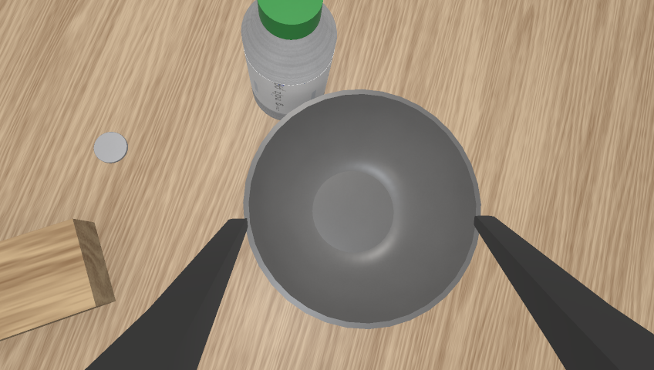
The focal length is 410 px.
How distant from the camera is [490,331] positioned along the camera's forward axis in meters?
0.270

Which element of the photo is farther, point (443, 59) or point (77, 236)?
point (443, 59)

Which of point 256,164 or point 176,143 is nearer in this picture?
point 256,164

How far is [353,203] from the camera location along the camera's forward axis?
10.67 inches

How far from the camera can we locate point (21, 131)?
26.2 cm

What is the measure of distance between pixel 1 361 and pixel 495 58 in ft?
1.242

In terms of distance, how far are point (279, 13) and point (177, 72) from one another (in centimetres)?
12.6

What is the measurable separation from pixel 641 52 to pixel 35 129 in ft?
1.446

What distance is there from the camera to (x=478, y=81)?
11.80 inches

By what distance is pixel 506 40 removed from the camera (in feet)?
1.010

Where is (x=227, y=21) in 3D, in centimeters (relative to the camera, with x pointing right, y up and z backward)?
(-7.1, 11.6, -28.8)

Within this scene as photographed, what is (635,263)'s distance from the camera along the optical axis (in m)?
0.288

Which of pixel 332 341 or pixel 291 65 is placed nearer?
pixel 291 65

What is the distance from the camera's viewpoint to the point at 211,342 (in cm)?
25.2

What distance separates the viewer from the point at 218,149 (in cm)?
27.2

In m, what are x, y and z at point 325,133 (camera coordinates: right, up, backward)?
(-0.001, 0.033, -0.261)

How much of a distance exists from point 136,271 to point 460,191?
0.675ft

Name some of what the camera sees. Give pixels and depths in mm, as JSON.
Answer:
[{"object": "bottle", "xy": [288, 52], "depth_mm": 199}, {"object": "coin", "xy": [110, 147], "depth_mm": 263}, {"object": "bowl", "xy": [362, 209], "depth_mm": 271}]
